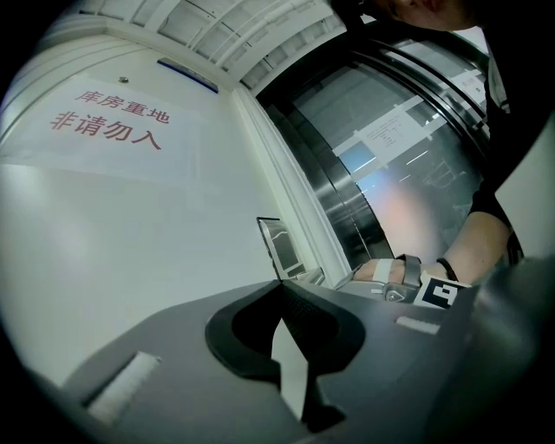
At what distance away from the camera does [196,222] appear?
0.468 feet

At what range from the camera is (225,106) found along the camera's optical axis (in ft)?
1.255

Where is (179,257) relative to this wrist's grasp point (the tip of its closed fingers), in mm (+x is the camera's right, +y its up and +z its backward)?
(-109, 15, -1)

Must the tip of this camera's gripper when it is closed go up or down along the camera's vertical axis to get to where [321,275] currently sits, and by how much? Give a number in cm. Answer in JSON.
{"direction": "down", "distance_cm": 3.4}

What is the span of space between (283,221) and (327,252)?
13.4cm

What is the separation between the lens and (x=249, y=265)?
172mm

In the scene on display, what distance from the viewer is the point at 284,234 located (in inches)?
10.60

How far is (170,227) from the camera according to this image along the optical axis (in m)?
0.115

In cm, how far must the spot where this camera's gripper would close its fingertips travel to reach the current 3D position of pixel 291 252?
14.7

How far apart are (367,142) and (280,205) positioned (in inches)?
24.90

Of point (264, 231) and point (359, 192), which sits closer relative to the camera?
point (264, 231)

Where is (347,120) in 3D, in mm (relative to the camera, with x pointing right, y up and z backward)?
(395, 582, -609)

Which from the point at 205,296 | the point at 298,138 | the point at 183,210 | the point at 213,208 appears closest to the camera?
the point at 205,296

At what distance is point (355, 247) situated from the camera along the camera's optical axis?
56.6 centimetres

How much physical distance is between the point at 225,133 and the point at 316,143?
1.968 feet

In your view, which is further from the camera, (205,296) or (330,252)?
(330,252)

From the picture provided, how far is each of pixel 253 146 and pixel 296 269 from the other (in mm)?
375

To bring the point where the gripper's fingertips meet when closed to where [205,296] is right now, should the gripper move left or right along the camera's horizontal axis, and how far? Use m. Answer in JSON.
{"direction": "left", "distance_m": 0.083}

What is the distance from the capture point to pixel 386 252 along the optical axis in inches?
19.62

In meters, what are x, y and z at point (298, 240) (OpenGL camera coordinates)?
(0.041, -0.048, -0.285)

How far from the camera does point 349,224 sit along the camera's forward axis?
0.592 meters

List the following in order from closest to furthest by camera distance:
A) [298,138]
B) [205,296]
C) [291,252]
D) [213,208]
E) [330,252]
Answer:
[205,296], [213,208], [291,252], [330,252], [298,138]

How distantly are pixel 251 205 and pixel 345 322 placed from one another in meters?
0.219

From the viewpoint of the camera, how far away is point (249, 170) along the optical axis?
292 millimetres

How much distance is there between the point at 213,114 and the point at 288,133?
0.516 m

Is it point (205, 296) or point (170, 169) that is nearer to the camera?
point (205, 296)

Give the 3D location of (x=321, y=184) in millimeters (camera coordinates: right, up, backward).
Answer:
(194, 163, -588)
